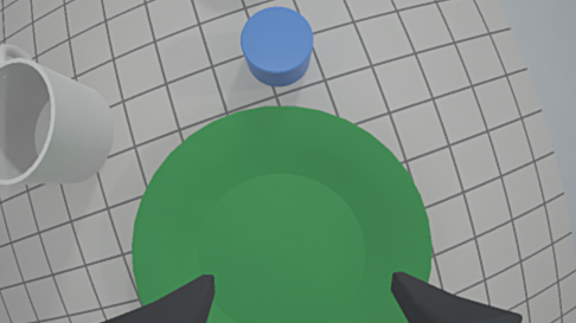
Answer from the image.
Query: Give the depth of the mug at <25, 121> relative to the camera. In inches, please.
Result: about 10.3 in
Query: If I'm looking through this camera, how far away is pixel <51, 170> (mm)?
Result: about 214 mm
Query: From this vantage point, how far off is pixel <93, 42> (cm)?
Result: about 28.5 cm
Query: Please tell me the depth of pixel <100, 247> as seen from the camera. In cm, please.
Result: about 27.7 cm
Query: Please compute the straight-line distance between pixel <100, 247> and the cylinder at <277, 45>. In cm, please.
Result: about 21.5 cm
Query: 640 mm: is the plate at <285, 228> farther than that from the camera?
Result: no
